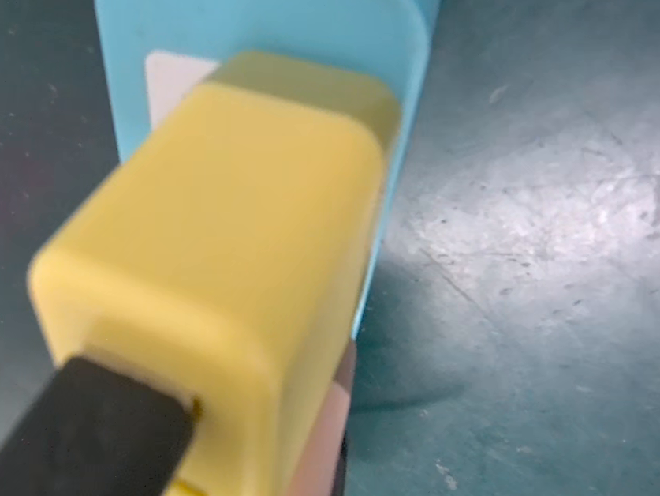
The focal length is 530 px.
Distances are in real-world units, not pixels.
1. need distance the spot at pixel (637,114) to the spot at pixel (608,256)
around 3 centimetres
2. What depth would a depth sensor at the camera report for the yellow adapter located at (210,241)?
around 6 centimetres
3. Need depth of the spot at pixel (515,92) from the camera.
around 11 centimetres
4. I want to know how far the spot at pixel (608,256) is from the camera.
around 13 centimetres
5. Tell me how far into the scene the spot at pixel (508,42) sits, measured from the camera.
around 11 centimetres
